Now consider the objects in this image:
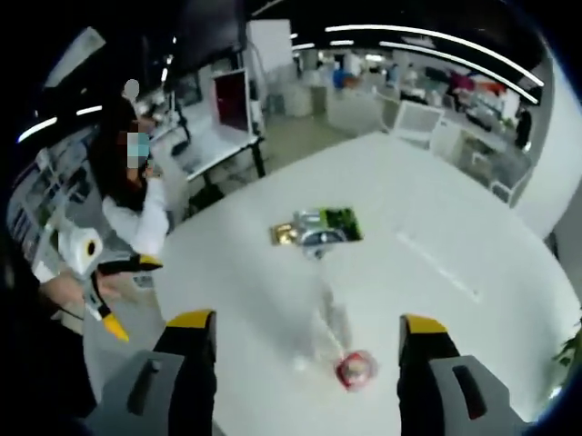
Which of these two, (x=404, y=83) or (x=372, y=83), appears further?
(x=404, y=83)

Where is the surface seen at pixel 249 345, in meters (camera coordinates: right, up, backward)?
(-0.097, -0.216, -0.295)

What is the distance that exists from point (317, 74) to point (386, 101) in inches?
54.86

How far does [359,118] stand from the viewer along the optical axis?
2.296 m

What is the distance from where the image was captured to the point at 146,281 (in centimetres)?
39.7

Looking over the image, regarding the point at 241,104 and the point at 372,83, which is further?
the point at 372,83

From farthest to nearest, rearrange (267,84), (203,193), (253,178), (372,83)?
1. (267,84)
2. (372,83)
3. (253,178)
4. (203,193)

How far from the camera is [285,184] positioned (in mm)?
605

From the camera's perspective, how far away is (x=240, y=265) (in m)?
0.413

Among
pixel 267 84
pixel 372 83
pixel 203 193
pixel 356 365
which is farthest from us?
pixel 267 84

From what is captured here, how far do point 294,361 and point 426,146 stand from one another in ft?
6.303

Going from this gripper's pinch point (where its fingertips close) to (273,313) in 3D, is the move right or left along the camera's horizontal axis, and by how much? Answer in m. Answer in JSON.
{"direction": "left", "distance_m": 0.067}

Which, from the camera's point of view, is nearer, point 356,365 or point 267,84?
point 356,365

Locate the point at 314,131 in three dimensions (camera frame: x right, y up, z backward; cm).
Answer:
(18.0, 151.1, -276.7)

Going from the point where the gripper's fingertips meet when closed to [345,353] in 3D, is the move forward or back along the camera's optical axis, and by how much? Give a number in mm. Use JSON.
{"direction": "forward", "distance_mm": 150}

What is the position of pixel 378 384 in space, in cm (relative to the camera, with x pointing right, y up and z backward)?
(13.0, -27.1, -22.9)

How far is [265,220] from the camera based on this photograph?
50.4 centimetres

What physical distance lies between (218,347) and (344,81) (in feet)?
10.283

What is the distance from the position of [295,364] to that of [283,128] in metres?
3.301

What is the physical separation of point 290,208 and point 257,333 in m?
0.333

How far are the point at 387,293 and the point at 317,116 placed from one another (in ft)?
12.240

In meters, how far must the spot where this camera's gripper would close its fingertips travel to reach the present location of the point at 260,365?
0.250

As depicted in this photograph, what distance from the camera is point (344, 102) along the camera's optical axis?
2.278 metres

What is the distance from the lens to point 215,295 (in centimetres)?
36.4

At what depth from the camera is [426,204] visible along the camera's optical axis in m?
0.510

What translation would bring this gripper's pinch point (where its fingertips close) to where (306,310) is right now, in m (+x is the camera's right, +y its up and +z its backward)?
(-0.005, -0.100, -0.211)

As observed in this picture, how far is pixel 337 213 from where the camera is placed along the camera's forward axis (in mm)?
501
